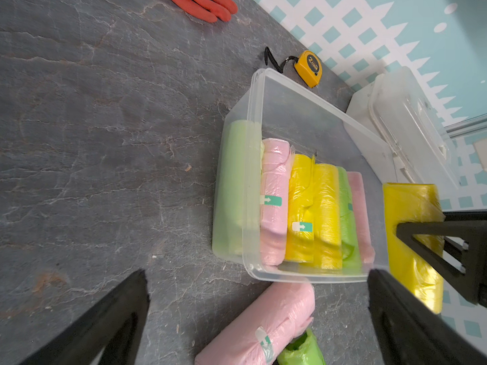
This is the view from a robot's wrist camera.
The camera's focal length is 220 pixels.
If the gripper always grabs whichever remaining object is closest to the camera, would it grab the yellow tape measure later than the pink roll at <277, 318>?

yes

Reading the picture downward from its upper edge, which comes last, the yellow roll at <300, 238> or the yellow tape measure?

the yellow roll

Could a small rightward step, from the camera's view, help line the gripper up with the yellow tape measure?

yes

